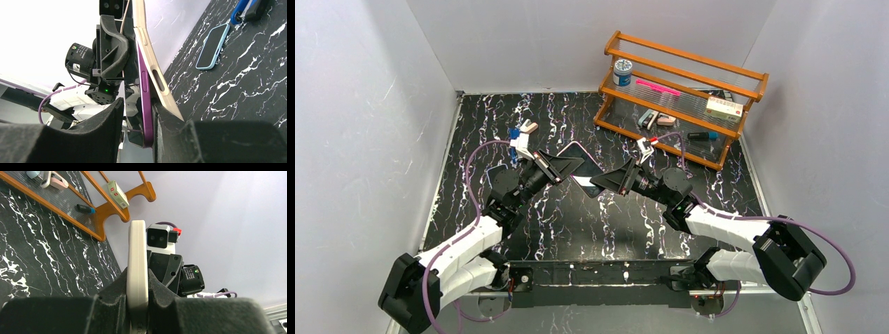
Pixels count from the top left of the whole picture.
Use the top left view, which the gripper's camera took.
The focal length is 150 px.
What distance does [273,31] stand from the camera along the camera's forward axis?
1.022ft

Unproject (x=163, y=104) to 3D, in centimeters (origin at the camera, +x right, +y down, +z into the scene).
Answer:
(1.6, 1.6, 11.4)

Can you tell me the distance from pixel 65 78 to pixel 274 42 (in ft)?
2.523

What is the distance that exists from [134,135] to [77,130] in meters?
0.091

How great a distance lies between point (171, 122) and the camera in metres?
0.081

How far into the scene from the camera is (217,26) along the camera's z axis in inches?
18.67

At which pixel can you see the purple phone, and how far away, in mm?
(144, 98), 121 mm

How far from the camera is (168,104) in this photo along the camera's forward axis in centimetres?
11.3

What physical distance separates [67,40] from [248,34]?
66.1 cm

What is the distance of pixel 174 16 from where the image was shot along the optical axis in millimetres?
654

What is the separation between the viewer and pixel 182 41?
2.256ft

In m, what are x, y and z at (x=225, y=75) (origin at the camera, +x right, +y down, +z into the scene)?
(0.213, -0.020, 0.379)

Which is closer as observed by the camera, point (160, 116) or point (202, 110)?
point (160, 116)

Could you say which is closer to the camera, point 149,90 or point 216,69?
point 149,90

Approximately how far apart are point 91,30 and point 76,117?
37.3cm

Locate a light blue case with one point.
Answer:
(211, 46)

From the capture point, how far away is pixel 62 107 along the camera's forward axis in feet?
1.501

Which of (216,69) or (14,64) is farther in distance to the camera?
(14,64)

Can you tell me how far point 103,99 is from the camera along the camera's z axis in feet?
1.178
